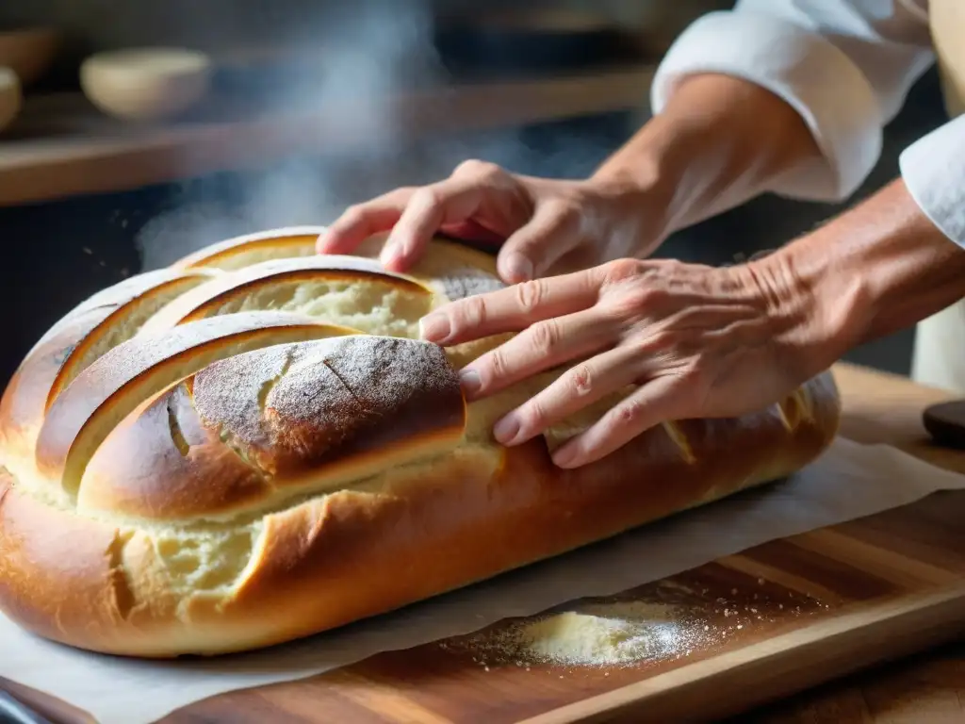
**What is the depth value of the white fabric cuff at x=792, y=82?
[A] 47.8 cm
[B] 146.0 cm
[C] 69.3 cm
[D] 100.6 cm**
[D]

